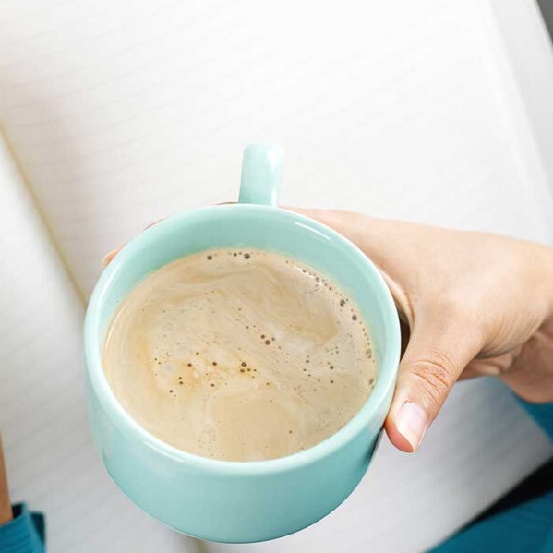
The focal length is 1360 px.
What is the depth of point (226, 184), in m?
0.59
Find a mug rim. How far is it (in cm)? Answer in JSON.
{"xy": [226, 463], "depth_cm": 41.8}
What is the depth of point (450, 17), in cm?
61.9
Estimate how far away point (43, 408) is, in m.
0.57
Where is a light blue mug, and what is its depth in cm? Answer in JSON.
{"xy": [240, 482], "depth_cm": 41.9}
